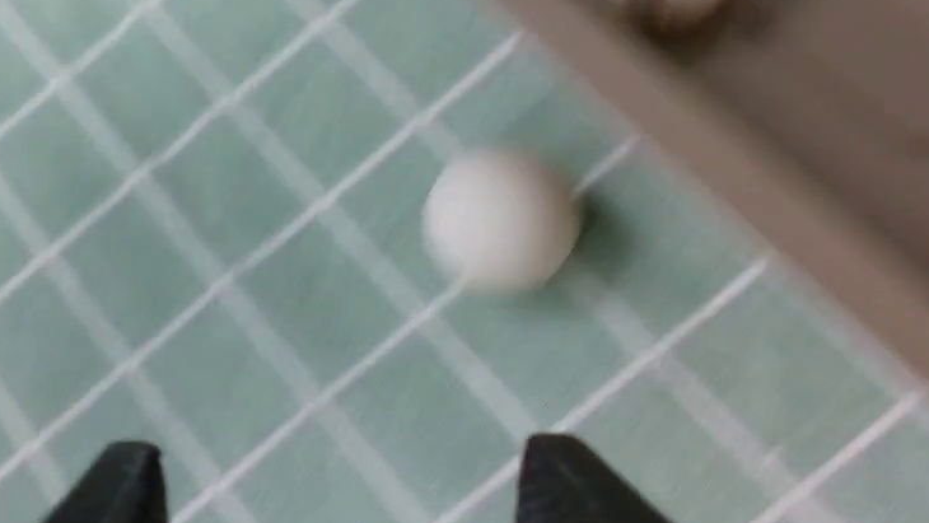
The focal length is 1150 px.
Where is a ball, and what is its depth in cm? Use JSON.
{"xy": [503, 213], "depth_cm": 30.9}
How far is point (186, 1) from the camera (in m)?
0.399
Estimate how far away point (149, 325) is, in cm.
36.0
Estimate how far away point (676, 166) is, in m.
0.244
